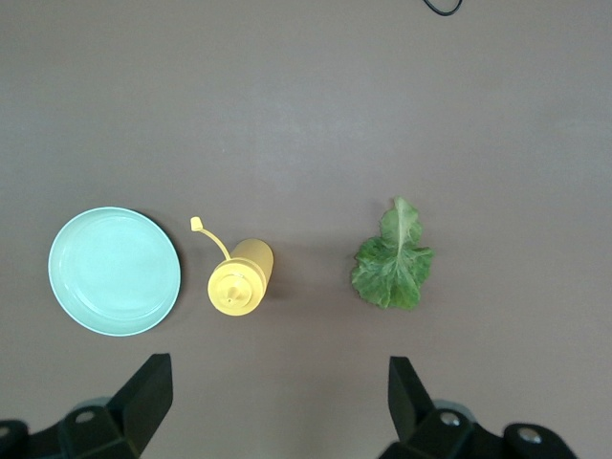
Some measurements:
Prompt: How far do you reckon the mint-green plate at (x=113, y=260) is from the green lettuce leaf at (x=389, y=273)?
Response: 421 mm.

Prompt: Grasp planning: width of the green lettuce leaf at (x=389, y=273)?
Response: 106 mm.

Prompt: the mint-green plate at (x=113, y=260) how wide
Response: 195 mm.

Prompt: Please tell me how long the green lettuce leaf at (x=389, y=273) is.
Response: 160 mm.

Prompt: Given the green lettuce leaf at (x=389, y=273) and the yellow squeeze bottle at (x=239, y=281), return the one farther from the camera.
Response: The green lettuce leaf.

